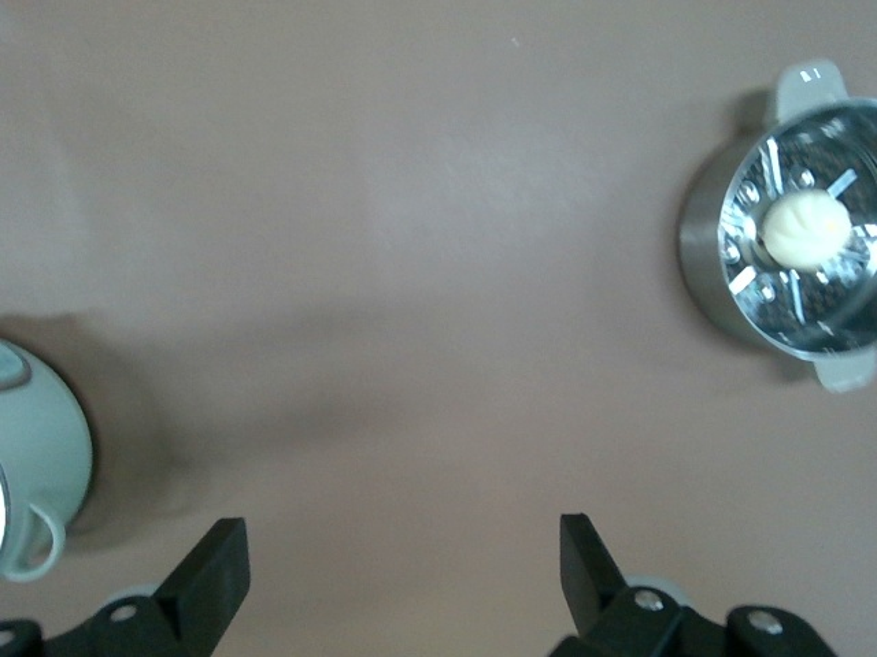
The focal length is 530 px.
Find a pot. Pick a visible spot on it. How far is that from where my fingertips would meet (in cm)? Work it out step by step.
Where the fingertips would meet: pixel (407, 523), depth ≈ 16.4 cm
Pot: pixel (34, 474), depth ≈ 45.1 cm
Ahead = object depth - fingertip depth = 45.1 - 16.4 = 28.7 cm
Right of the fingertips ≈ -33.9 cm
Down from the fingertips ≈ 6.4 cm
Straight-line distance = √(ahead² + right² + down²) = √(28.7² + (-33.9)² + 6.4²) = 44.9 cm
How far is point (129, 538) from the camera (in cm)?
57.3
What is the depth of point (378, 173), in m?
0.525
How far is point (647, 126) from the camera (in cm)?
53.2
